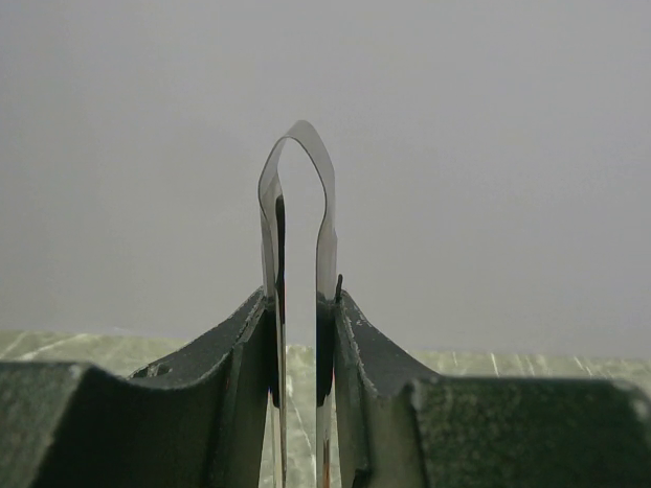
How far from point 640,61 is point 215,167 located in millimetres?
471

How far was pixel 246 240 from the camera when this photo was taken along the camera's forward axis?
49.5cm

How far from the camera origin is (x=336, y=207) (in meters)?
0.485

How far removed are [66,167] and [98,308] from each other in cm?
18.7

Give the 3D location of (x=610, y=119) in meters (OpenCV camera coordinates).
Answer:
(0.329, -0.144, 0.472)

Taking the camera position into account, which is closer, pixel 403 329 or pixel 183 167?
pixel 183 167

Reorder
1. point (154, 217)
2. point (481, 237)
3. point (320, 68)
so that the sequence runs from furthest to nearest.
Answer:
point (481, 237)
point (154, 217)
point (320, 68)

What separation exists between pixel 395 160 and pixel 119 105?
11.46 inches

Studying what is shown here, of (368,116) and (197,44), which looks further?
(368,116)

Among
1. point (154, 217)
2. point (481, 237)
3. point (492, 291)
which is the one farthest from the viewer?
point (492, 291)

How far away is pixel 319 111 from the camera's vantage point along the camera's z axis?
1.396 feet

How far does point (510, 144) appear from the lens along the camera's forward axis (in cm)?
47.3

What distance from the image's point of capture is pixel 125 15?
359 mm

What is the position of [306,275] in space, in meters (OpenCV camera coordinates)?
(-0.025, 0.041, 0.531)

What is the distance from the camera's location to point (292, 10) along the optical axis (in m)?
0.374

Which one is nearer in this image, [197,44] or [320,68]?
[197,44]

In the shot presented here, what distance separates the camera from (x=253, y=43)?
38.4 cm

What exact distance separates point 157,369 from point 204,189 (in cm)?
40.3

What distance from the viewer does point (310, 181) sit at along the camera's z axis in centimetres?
46.0

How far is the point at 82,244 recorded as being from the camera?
0.468 meters

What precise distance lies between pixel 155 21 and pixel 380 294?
15.96 inches

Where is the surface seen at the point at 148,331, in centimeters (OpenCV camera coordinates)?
(-23.6, 11.7, 53.9)

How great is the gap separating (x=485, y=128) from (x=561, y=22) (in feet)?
0.390
